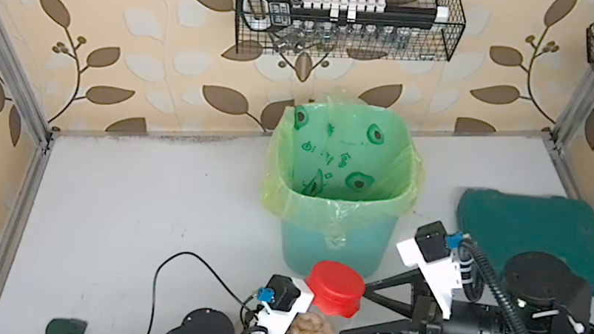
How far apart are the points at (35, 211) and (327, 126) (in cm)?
61.9
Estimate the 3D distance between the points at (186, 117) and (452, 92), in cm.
58.4
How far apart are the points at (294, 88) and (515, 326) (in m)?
0.81
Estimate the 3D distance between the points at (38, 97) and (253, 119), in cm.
47.4
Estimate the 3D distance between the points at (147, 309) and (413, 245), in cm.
31.5
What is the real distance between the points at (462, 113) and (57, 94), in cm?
89.4
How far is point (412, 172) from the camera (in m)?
0.82
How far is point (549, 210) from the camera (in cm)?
104.7
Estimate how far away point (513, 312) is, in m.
0.43
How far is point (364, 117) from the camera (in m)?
0.92
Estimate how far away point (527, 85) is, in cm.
116.1
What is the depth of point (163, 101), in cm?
118.7
